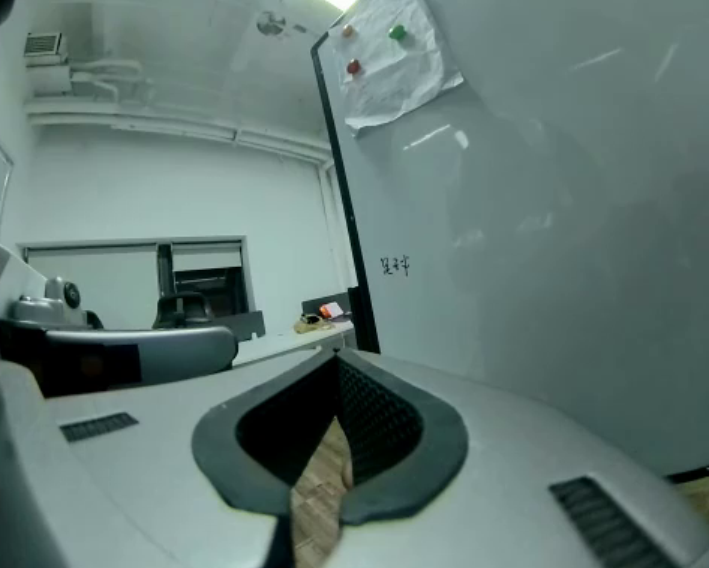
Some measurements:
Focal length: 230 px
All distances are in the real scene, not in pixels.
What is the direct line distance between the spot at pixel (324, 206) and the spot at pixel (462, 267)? 2.75 m
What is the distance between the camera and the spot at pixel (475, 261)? 0.25 m
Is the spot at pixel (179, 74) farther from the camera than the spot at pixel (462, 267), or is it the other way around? The spot at pixel (179, 74)
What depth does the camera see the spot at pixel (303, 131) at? 2.46 m
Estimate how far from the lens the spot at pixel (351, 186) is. 0.36 m
